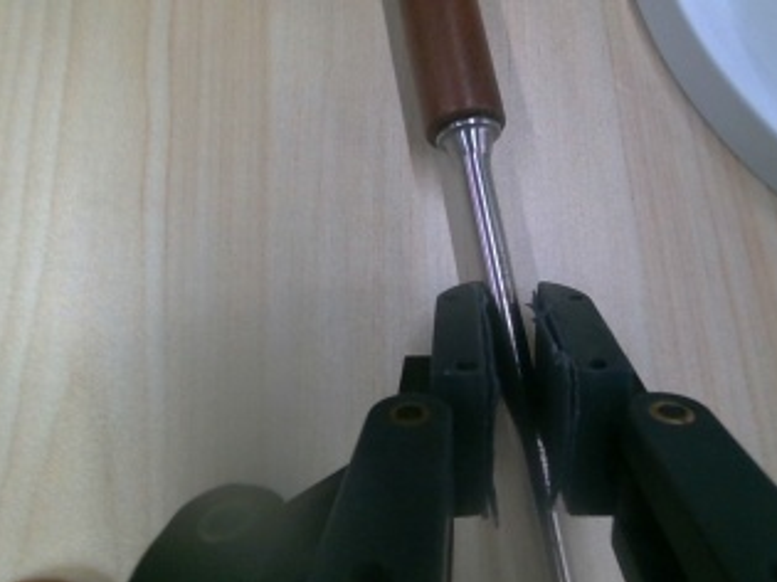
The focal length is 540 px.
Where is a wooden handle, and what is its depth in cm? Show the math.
Location: (455, 75)
Endpoints: (412, 73), (490, 57)
Size in the image = sqrt((490 - 412)^2 + (73 - 57)^2) = 80 px
Actual size ≈ 1.4 cm
Depth = focal length * actual size / size in the image = 540 * 1.4 / 80 = 9.4 cm
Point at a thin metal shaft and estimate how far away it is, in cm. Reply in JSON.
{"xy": [469, 136], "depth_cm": 9.5}
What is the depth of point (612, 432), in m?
0.07
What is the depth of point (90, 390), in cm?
10.6
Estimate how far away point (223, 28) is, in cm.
12.4
